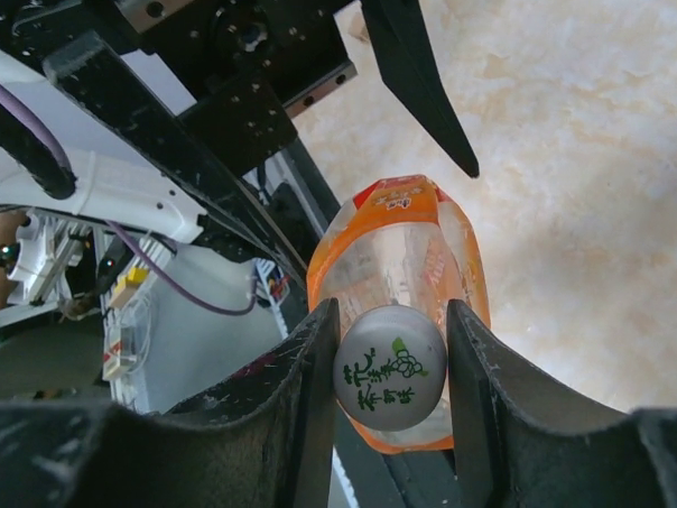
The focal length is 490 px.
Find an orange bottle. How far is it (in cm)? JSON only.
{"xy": [397, 260], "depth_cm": 16.4}
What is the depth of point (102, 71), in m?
0.157
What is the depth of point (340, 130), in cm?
65.4
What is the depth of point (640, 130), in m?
0.393
